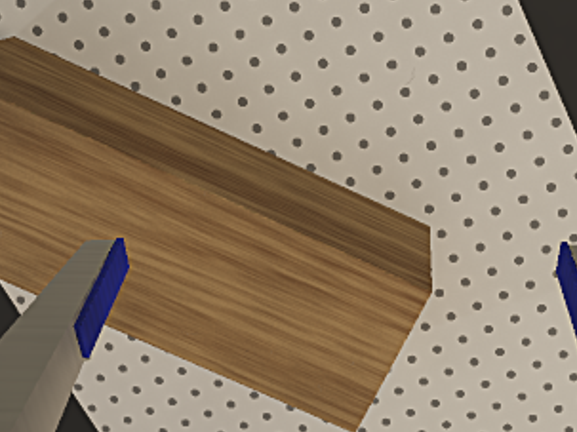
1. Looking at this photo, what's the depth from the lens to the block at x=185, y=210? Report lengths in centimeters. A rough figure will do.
23 centimeters.
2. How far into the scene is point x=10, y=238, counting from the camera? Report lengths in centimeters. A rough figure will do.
I'd estimate 25 centimeters.
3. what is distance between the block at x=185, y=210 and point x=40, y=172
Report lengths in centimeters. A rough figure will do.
Approximately 5 centimeters.
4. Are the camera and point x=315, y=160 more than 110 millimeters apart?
Yes.
